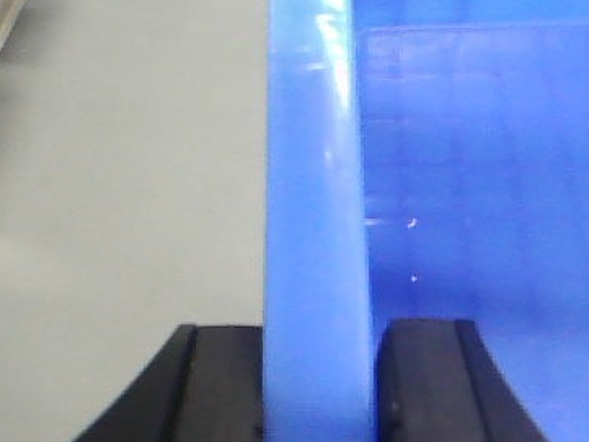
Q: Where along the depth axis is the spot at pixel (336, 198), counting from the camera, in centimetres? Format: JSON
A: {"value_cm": 9.9}
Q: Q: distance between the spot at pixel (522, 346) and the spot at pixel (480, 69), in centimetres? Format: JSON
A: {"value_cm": 10.9}
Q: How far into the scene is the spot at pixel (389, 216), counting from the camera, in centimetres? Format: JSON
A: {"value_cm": 31.2}
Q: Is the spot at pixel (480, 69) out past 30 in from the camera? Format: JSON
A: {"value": false}
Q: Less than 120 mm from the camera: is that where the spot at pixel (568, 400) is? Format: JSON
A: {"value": false}
